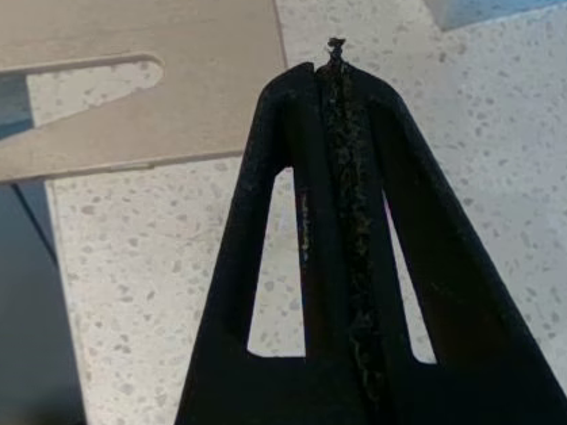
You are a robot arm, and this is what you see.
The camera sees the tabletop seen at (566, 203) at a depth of 33.6 centimeters.
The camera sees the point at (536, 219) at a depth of 33.2 centimeters.
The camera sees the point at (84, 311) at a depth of 30.4 centimeters.
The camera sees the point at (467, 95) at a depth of 35.6 centimeters.
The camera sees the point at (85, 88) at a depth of 35.1 centimeters.
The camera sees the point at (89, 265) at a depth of 31.3 centimeters.
